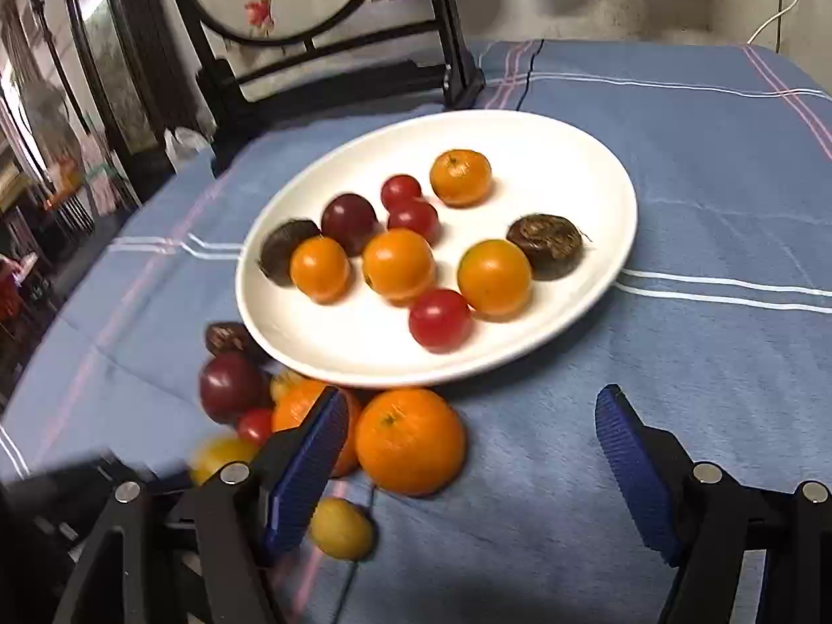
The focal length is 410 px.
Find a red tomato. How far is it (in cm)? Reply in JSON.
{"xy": [439, 316], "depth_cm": 18.8}
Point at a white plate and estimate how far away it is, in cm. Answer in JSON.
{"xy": [550, 167], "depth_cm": 28.4}
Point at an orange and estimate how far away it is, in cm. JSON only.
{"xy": [410, 436], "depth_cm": 14.3}
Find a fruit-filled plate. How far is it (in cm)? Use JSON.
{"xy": [329, 304], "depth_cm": 23.8}
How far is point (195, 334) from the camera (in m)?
0.253
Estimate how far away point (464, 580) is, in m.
0.129
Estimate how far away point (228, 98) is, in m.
0.455
